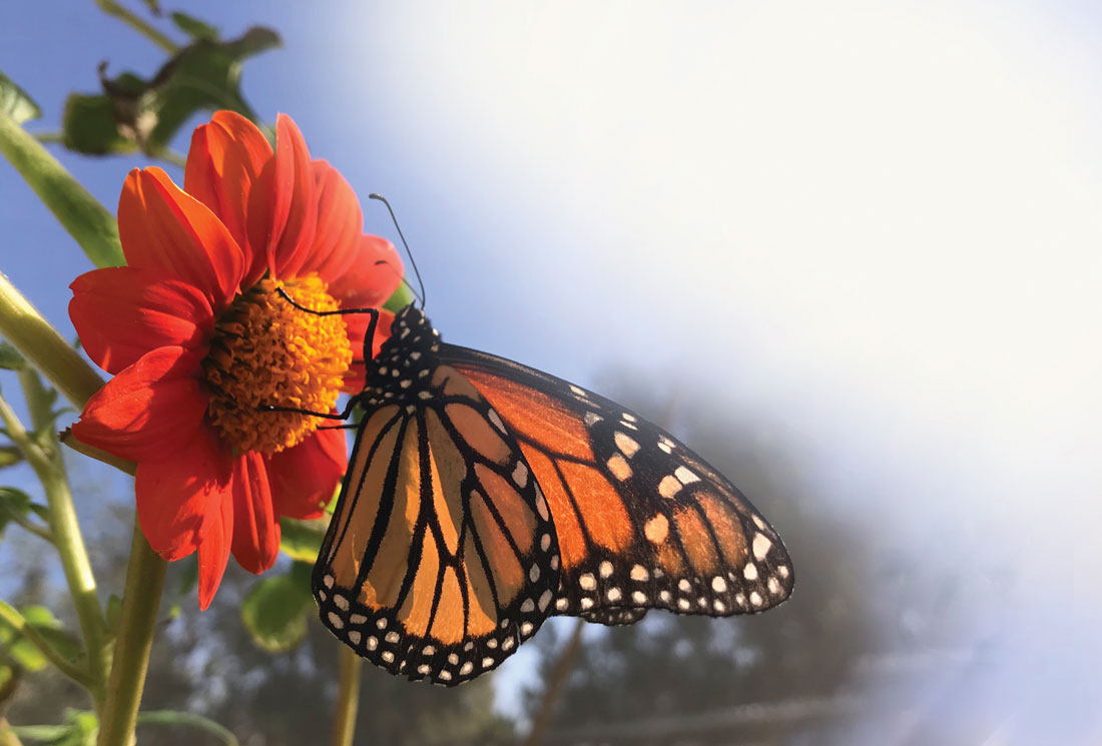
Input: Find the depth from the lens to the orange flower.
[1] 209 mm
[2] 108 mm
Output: 2
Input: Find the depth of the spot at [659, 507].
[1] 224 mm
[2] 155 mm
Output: 2
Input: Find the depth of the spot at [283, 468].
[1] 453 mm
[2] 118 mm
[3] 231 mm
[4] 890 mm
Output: 2
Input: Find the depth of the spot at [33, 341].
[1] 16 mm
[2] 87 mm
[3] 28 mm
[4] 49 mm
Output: 2
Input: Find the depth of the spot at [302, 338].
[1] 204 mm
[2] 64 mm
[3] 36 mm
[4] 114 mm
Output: 4
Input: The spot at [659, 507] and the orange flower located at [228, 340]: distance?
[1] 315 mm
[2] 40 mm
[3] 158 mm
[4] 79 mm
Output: 4
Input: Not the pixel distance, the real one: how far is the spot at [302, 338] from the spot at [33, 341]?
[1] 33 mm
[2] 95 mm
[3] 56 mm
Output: 1
